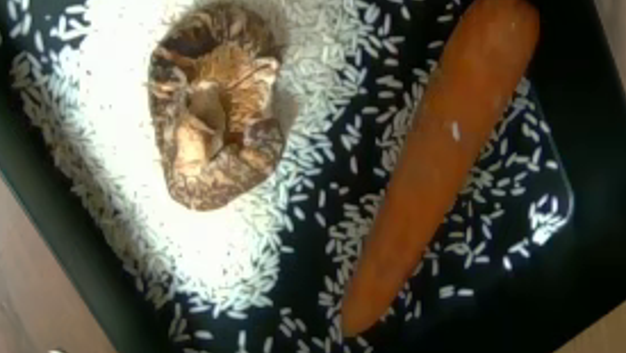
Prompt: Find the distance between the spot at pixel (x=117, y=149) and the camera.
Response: about 241 mm

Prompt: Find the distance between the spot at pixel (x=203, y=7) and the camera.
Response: about 238 mm

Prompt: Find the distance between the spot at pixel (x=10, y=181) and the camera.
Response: about 221 mm

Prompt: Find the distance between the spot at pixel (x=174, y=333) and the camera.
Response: about 266 mm

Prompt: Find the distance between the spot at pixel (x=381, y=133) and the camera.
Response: about 272 mm

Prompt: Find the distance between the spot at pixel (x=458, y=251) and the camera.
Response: about 298 mm

